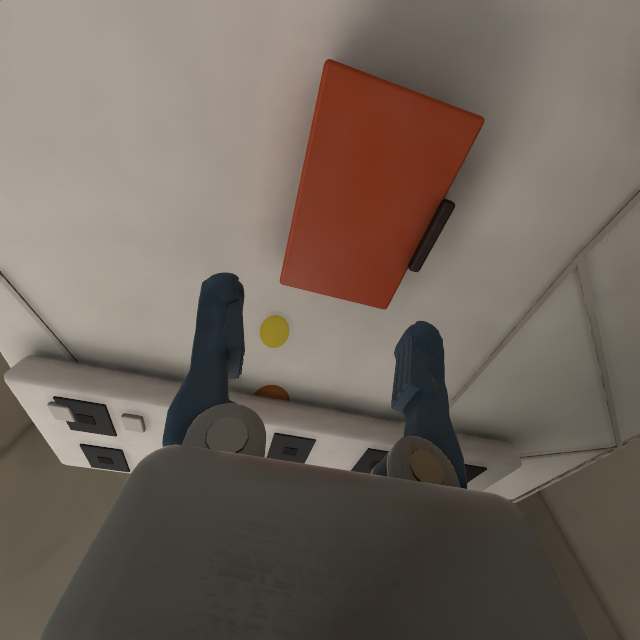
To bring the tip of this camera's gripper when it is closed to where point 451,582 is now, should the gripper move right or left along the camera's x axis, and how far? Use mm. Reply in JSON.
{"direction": "right", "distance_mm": 17}

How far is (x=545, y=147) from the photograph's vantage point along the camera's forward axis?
231 millimetres

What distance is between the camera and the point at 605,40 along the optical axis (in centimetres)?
19.2

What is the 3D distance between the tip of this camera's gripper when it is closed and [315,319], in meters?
0.228

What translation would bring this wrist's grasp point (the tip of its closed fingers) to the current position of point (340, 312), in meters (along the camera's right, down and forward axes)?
(0.024, -0.008, 0.220)

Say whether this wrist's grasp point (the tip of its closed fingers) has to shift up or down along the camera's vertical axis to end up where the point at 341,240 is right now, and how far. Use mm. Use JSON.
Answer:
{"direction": "up", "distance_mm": 66}

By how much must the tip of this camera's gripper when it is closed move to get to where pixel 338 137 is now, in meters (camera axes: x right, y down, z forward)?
(0.010, -0.123, 0.059)

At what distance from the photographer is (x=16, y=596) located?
44.83 inches

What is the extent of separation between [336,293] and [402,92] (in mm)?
152

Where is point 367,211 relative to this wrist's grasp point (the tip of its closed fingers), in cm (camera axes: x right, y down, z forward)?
(3.5, -8.4, 8.8)

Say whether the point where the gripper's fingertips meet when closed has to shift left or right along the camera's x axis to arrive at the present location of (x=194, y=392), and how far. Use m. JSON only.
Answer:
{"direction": "left", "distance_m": 0.035}

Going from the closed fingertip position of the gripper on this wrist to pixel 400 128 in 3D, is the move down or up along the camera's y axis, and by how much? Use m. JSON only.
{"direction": "up", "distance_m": 0.127}

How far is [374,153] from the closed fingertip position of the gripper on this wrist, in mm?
137

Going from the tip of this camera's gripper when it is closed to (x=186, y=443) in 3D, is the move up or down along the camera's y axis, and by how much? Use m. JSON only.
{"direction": "down", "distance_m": 0.028}

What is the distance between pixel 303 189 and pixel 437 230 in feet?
0.357

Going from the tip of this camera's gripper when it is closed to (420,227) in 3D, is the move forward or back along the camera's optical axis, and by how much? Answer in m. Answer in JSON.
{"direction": "forward", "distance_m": 0.095}

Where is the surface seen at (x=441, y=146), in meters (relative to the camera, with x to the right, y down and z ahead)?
(0.084, -0.120, 0.184)

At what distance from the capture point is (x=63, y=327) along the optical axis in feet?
1.215

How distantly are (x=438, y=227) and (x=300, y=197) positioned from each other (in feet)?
0.360

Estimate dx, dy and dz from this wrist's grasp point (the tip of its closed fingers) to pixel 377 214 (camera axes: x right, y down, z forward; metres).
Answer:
(0.043, -0.082, 0.090)
